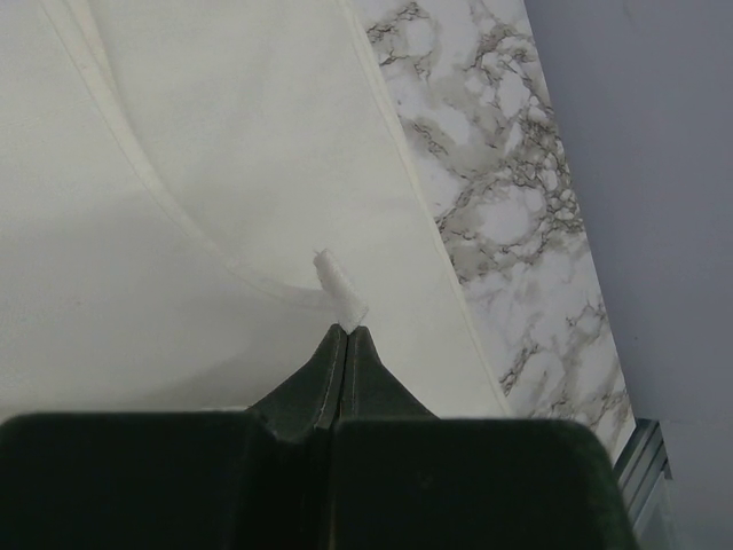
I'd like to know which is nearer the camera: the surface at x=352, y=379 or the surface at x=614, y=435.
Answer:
the surface at x=352, y=379
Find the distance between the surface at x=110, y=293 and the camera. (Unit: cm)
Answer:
20.3 cm
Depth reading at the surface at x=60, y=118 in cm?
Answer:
19.0 cm
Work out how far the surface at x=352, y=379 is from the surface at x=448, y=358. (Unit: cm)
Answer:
26.2 cm
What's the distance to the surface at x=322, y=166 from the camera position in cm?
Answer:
28.0 cm
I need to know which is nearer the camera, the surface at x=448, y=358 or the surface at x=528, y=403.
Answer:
the surface at x=448, y=358
